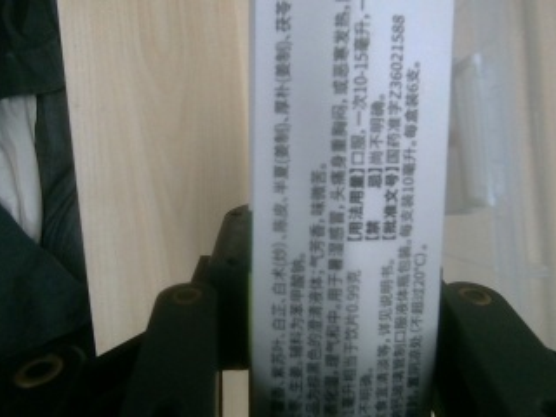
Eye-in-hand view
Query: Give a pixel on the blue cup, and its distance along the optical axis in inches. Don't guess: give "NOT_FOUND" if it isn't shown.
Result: NOT_FOUND
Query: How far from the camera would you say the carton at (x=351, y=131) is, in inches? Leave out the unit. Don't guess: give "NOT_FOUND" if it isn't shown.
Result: 2.4
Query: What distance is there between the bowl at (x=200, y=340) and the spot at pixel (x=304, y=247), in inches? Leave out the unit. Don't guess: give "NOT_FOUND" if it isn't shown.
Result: NOT_FOUND
